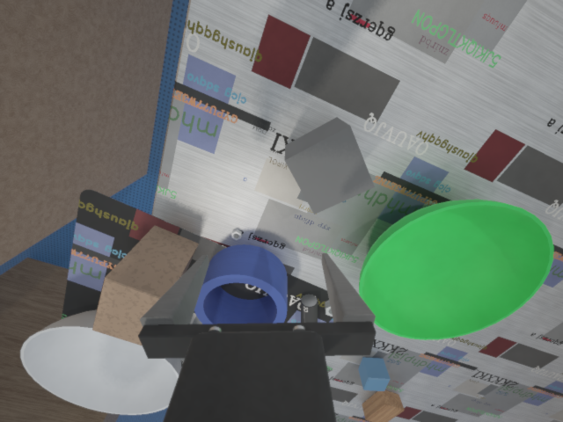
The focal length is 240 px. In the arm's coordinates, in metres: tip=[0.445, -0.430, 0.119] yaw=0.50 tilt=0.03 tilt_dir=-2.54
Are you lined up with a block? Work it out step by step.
Block: pixel (328, 165)
Spot straight below the gripper: (273, 195)
Gap right in the picture ≈ 0.043 m
Gap up in the picture ≈ 0.046 m
Picture right, in the arm's axes = (cos(yaw), sin(yaw)) = (cos(0.50), sin(0.50)) = (0.878, 0.479)
Picture up, in the arm's axes = (-sin(yaw), cos(yaw)) = (-0.479, 0.878)
Move = gap right × picture right + gap up × picture up = 0.043 × (0.878, 0.479) + 0.046 × (-0.479, 0.878) = (0.016, 0.061) m
Goal = tip + move = (0.445, -0.430) + (0.016, 0.061) = (0.461, -0.369) m
Distance to move = √(0.016² + 0.061²) = 0.063 m
Lined up (within 0.02 m)? 0.063 ≥ 0.02, so no
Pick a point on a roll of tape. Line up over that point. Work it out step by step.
Roll of tape: pixel (247, 271)
Spot straight below the gripper: (273, 195)
Gap right in the picture ≈ -0.024 m
Gap up in the picture ≈ -0.061 m
Picture right, in the arm's axes = (cos(yaw), sin(yaw)) = (cos(0.50), sin(0.50)) = (0.878, 0.479)
Picture up, in the arm's axes = (-sin(yaw), cos(yaw)) = (-0.479, 0.878)
Move = gap right × picture right + gap up × picture up = -0.024 × (0.878, 0.479) + (-0.061) × (-0.479, 0.878) = (0.008, -0.065) m
Goal = tip + move = (0.445, -0.430) + (0.008, -0.065) = (0.453, -0.495) m
Distance to move = √(0.008² + (-0.065)²) = 0.065 m
Already lined up (within 0.02 m)? 0.065 ≥ 0.02, so no
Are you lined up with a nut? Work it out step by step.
Nut: pixel (236, 236)
Spot straight below the gripper: (273, 195)
Gap right in the picture ≈ -0.041 m
Gap up in the picture ≈ -0.048 m
Picture right, in the arm's axes = (cos(yaw), sin(yaw)) = (cos(0.50), sin(0.50)) = (0.878, 0.479)
Picture up, in the arm's axes = (-sin(yaw), cos(yaw)) = (-0.479, 0.878)
Move = gap right × picture right + gap up × picture up = -0.041 × (0.878, 0.479) + (-0.048) × (-0.479, 0.878) = (-0.013, -0.062) m
Goal = tip + move = (0.445, -0.430) + (-0.013, -0.062) = (0.432, -0.492) m
Distance to move = √((-0.013)² + (-0.062)²) = 0.063 m
Lined up (within 0.02 m)? 0.063 ≥ 0.02, so no
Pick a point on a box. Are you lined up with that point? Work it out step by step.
Box: pixel (141, 282)
Spot straight below the gripper: (273, 195)
Gap right in the picture ≈ -0.106 m
Gap up in the picture ≈ -0.047 m
Picture right, in the arm's axes = (cos(yaw), sin(yaw)) = (cos(0.50), sin(0.50)) = (0.878, 0.479)
Picture up, in the arm's axes = (-sin(yaw), cos(yaw)) = (-0.479, 0.878)
Move = gap right × picture right + gap up × picture up = -0.106 × (0.878, 0.479) + (-0.047) × (-0.479, 0.878) = (-0.071, -0.092) m
Goal = tip + move = (0.445, -0.430) + (-0.071, -0.092) = (0.374, -0.522) m
Distance to move = √((-0.071)² + (-0.092)²) = 0.116 m
Lined up (within 0.02 m)? 0.116 ≥ 0.02, so no
